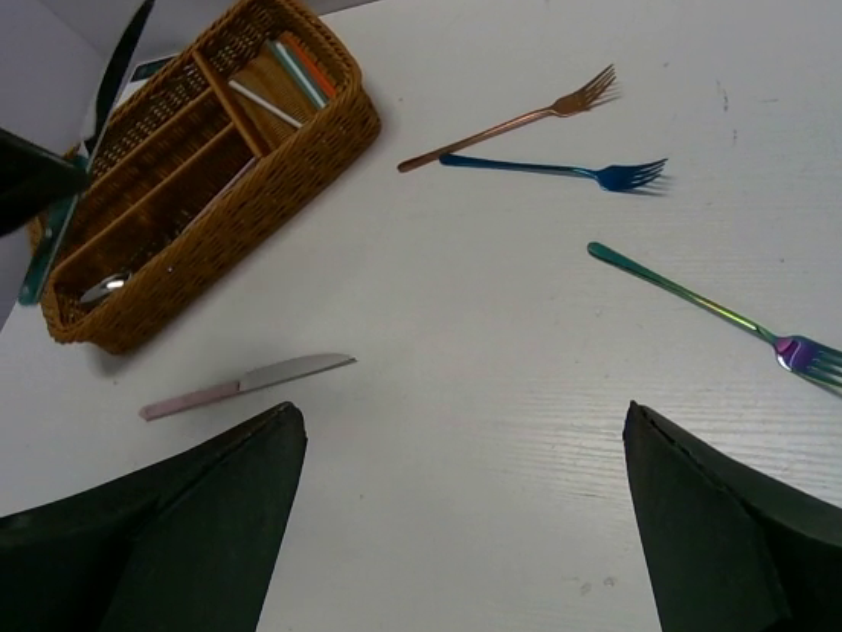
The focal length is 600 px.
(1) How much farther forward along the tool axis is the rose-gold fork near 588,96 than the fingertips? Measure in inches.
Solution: Around 16.2 in to go.
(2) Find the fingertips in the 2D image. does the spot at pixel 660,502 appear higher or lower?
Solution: The spot at pixel 660,502 is lower in the 2D image.
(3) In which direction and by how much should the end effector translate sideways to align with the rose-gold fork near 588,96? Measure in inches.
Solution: For the rose-gold fork near 588,96: 3.5 in to the right.
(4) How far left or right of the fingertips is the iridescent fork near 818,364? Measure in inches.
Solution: Roughly 8.0 in to the right.
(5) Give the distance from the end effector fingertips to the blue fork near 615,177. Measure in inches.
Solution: 14.5 in, roughly.
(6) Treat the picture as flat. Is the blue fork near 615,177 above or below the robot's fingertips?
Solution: The blue fork near 615,177 appears above the robot's fingertips in the picture.
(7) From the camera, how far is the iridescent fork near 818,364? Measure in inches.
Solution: 14.0 in from the camera.
